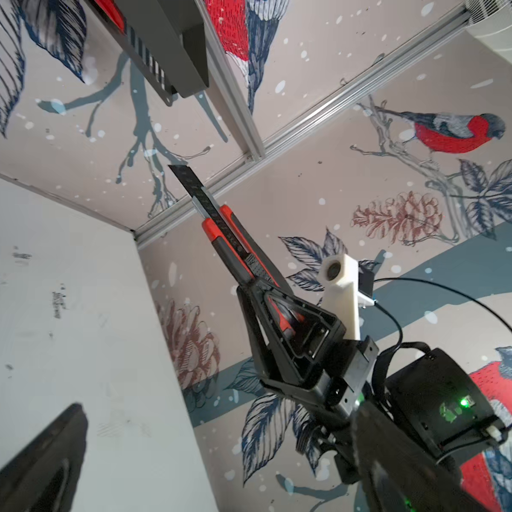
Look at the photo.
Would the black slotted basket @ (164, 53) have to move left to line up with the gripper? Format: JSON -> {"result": false}
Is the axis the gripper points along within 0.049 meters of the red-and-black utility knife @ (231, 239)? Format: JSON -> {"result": true}
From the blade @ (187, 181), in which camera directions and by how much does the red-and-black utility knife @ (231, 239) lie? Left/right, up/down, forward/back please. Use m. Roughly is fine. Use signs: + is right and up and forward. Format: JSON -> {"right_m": 0.04, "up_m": -0.04, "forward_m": 0.00}
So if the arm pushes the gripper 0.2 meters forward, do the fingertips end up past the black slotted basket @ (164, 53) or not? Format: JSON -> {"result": false}
